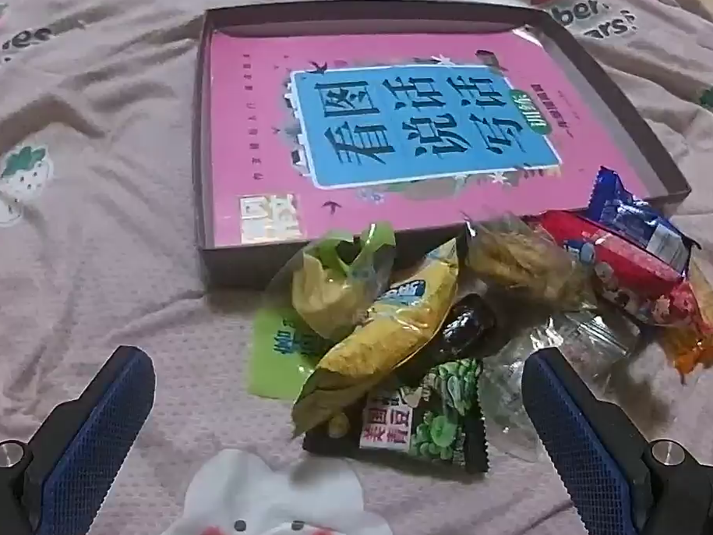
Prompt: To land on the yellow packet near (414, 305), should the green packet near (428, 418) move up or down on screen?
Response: Up

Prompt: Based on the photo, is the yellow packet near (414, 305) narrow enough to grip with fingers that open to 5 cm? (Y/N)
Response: Y

